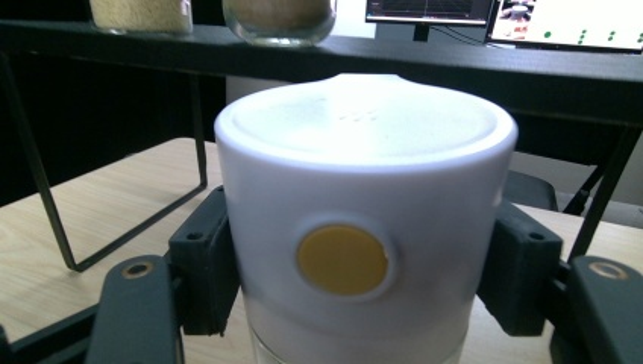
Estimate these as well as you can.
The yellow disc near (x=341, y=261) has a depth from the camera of 5.7 centimeters.
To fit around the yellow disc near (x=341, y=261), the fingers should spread 1.6 centimeters.
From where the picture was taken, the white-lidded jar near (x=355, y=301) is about 6.1 centimeters away.
